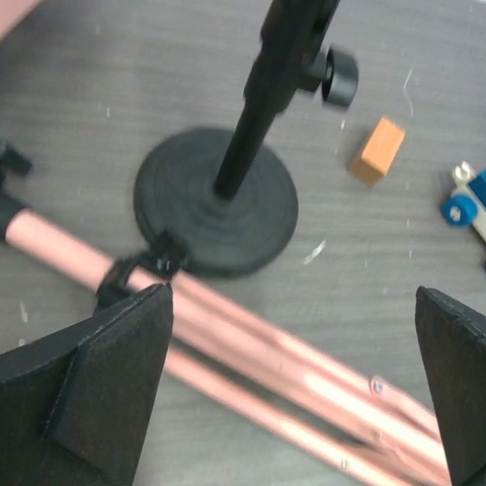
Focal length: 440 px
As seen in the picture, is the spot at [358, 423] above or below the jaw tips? In the picture, the spot at [358, 423] is below the jaw tips.
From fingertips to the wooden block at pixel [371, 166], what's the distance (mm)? 217 millimetres, roughly.
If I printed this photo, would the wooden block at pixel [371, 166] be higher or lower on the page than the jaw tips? The wooden block at pixel [371, 166] is higher in the photo.
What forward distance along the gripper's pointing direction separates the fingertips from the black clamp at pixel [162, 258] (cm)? Roughly 6.7 centimetres ahead of the tips.
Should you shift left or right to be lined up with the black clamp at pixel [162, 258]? Left, judging by the image.
